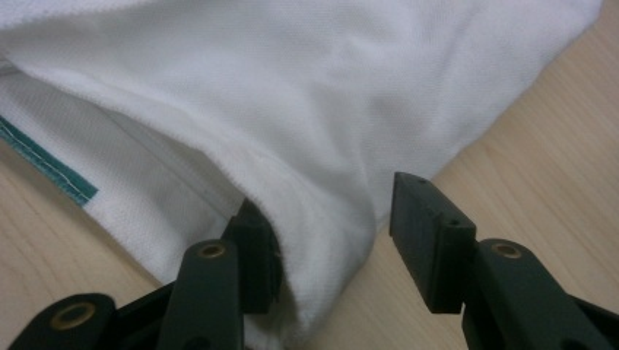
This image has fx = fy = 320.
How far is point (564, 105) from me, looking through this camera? about 22.2 cm
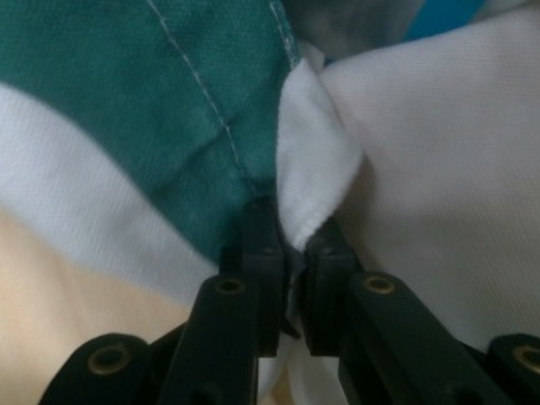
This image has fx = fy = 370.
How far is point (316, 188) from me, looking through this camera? about 9.4 cm
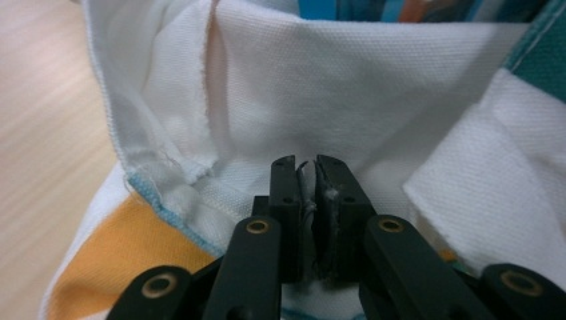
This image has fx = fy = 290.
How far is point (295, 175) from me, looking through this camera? about 9.6 cm
